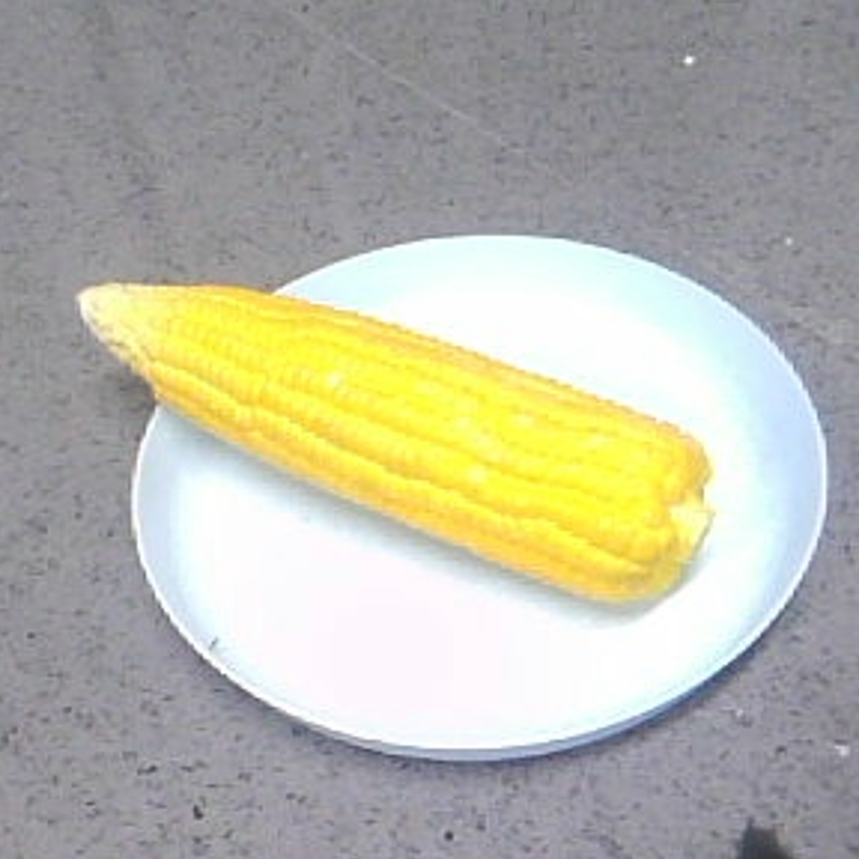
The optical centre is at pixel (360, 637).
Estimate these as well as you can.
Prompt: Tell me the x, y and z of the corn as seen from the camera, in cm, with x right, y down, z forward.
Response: (3.6, -4.2, 35.2)

